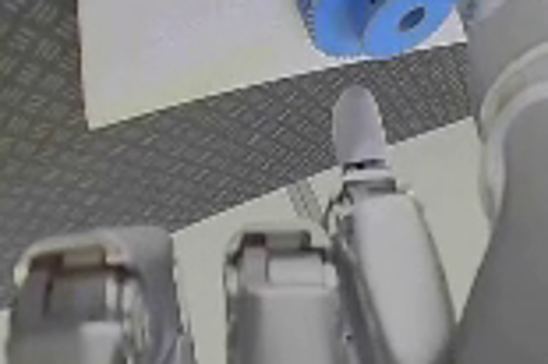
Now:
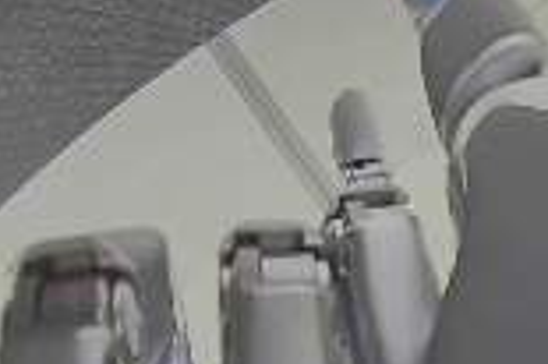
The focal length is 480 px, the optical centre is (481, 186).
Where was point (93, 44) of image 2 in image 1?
[78, 180]
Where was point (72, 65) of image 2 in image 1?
[51, 197]
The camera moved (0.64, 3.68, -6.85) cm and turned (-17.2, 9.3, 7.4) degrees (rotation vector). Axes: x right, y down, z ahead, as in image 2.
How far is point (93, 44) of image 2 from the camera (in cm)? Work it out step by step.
Same point in image 1: (78, 180)
Lens distortion: too large to triangulate
Depth by eye ≈ 19.1 cm
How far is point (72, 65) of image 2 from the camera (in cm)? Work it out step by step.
Same point in image 1: (51, 197)
Lens distortion: too large to triangulate
Depth by eye ≈ 18.6 cm
